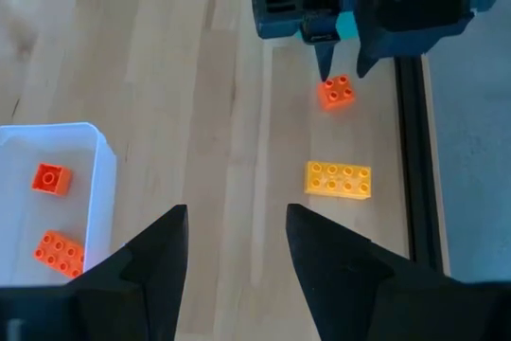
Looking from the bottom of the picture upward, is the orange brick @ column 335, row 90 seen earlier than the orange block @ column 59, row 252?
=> No.
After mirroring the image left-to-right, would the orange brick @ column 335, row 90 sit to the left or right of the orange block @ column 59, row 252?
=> Left.
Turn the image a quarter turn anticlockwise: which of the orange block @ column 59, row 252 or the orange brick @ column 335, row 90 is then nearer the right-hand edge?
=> The orange block.
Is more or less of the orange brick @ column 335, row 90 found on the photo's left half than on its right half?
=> Less.
